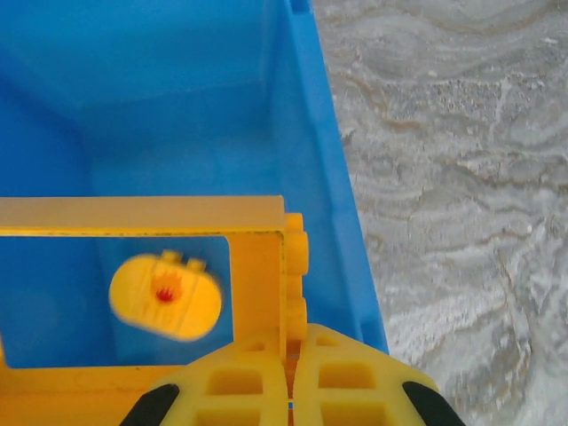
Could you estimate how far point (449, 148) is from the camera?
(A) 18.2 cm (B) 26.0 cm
B

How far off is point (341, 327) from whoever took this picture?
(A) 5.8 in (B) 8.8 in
A

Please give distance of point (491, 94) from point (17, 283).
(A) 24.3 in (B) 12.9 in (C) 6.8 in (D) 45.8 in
B

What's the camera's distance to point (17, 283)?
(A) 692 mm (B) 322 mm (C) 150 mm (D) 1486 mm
C

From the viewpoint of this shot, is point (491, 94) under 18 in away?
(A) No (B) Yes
B

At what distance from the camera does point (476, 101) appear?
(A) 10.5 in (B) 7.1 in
A

